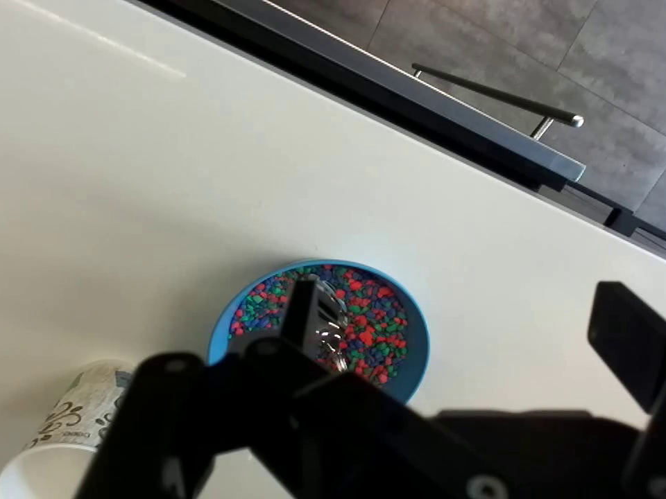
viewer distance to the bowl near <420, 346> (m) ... 0.41
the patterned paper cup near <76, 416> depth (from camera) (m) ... 0.37
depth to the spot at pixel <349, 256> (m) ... 0.44
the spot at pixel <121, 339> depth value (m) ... 0.44
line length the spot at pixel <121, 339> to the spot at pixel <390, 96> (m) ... 0.31
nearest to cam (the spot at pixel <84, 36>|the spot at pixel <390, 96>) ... spot at pixel <84, 36>
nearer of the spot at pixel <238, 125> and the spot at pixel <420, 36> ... spot at pixel <238, 125>
